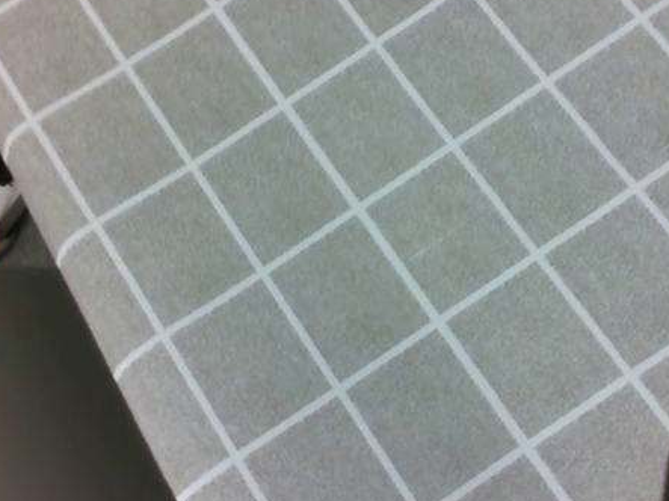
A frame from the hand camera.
1. how far point (447,119) from point (601,95)
Answer in metres. Round it. Reply in plain English.
Just about 0.05 m.
2. What's the range from the camera to point (601,95)? Answer in metres. Round it. Reply in plain English.
0.31 m or so.
3. how about point (323,159), is it farther than 0.63 m from the camera
Write 1 for yes and 0 for no.
0
4. Please give distance of point (595,119) from point (607,231). Answer in metres. Round it. Reply in plain English.
They're about 0.04 m apart.
5. Can you tell how far point (521,322) is from the camera? Answer in metres. Round it. Reply in plain English.
The depth is 0.29 m.
6. Work out how far point (219,144) is from the camera's viewpoint. Answer in metres. Round it. Reply in plain English.
That's 0.32 m.
7. What's the depth of point (595,119) in this frame? Answer in metres. Round it. Reply in plain English.
Looks like 0.31 m.
